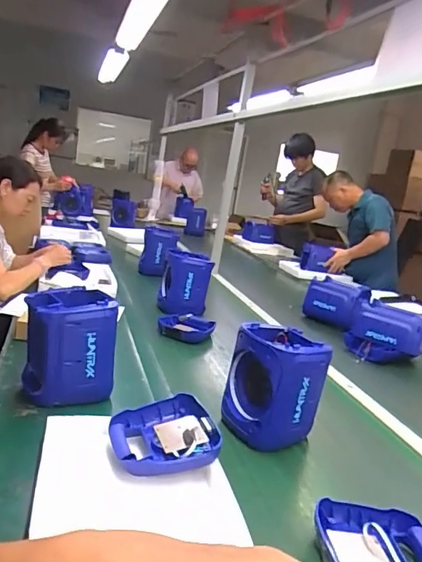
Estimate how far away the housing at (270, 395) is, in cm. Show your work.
Edges: (289, 327), (257, 451)
Physical size ≈ 26.6 cm
Size in pixels = √((289 − 257)² + (451 − 327)²) = 128 px
Focal length ≈ 470 px
Depth = focal length × physical size / size in pixels = 470 × 26.6 / 128 = 97.7 cm
